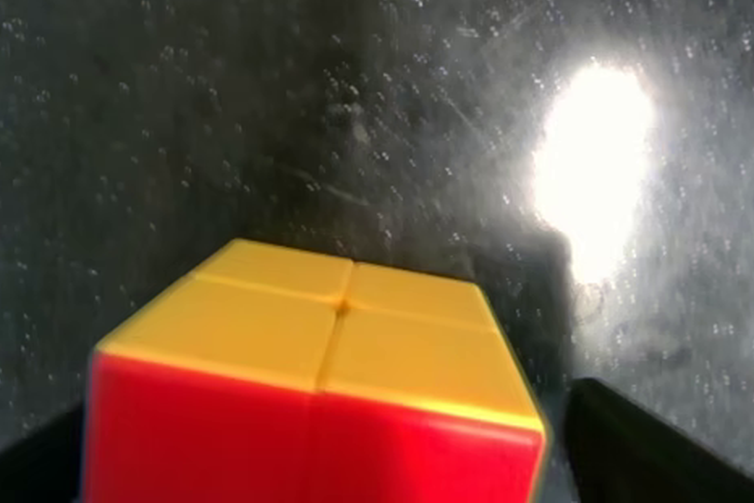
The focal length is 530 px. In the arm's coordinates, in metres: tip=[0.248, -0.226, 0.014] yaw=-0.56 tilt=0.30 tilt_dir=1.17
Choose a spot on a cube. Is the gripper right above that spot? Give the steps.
Cube: pixel (324, 329)
Going straight down, the gripper lands at: (379, 350)
Error right in the picture: about -0.006 m
Error up in the picture: about 0.020 m
Picture right, in the arm's axes = (cos(yaw), sin(yaw)) = (cos(-0.56), sin(-0.56)) = (0.847, -0.531)
Picture up, in the arm's axes = (-sin(yaw), cos(yaw)) = (0.531, 0.847)
Move = error right * picture right + error up * picture up = -0.006 * (0.847, -0.531) + 0.020 * (0.531, 0.847) = (0.006, 0.020) m
Target = tip + move = (0.248, -0.226) + (0.006, 0.020) = (0.254, -0.206) m
Length of the move = sqrt(0.006^2 + 0.020^2) = 0.021 m
Lined up (within 0.02 m)? 0.021 >= 0.02, so no
